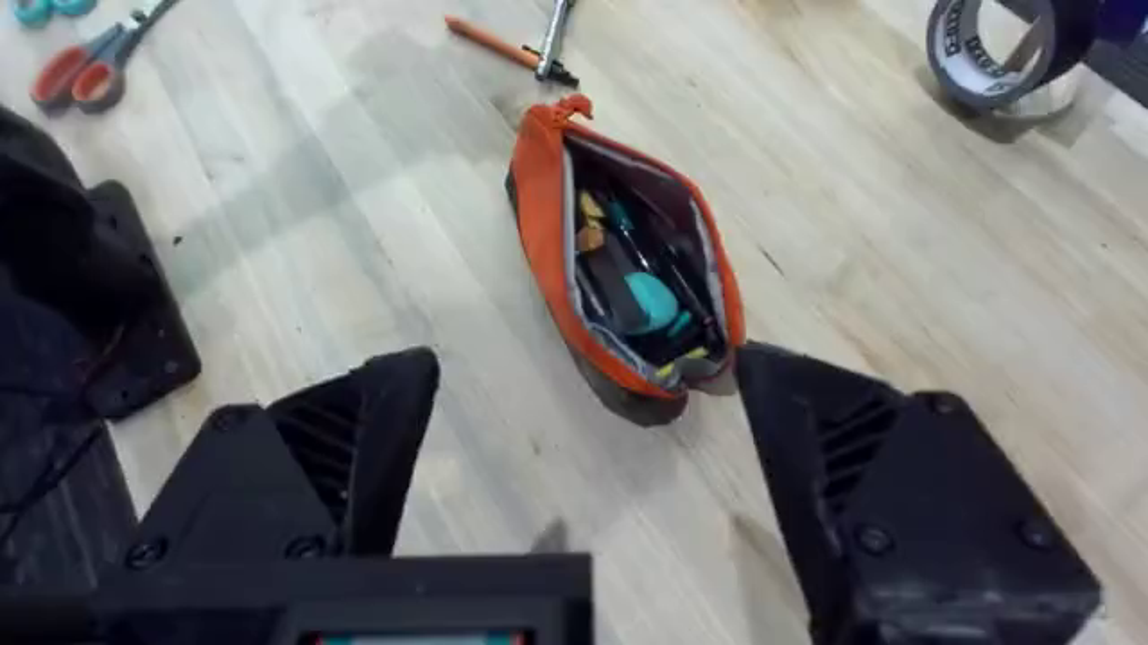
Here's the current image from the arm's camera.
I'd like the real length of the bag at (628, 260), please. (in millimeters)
199

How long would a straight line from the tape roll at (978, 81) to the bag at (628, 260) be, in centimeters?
30.4

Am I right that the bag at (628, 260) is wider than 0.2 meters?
No.

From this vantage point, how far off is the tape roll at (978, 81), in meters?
0.489

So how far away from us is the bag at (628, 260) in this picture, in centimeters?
43.6

